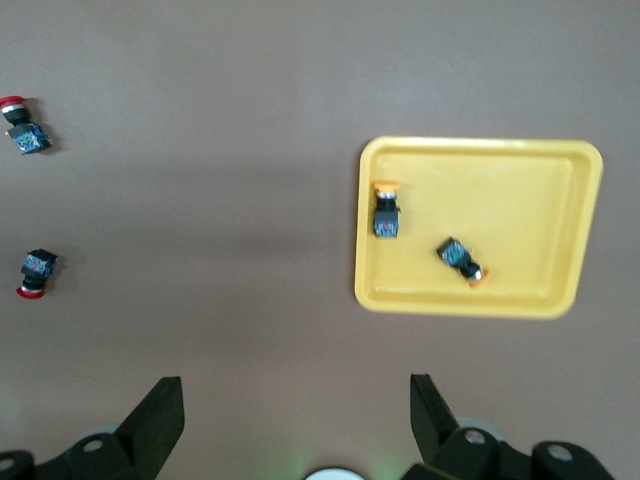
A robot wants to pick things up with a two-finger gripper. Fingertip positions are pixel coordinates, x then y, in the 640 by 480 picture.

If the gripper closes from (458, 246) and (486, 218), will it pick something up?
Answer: No

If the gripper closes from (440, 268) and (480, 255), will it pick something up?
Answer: Yes

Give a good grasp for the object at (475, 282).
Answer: [[451, 273], [476, 251]]

